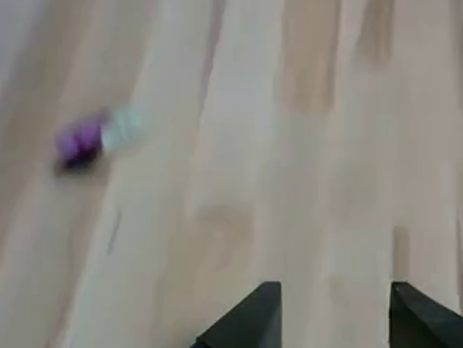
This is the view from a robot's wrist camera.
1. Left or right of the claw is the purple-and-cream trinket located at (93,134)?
left
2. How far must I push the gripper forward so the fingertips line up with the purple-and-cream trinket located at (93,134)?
0.176 m
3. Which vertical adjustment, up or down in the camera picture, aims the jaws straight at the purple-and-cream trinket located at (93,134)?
up
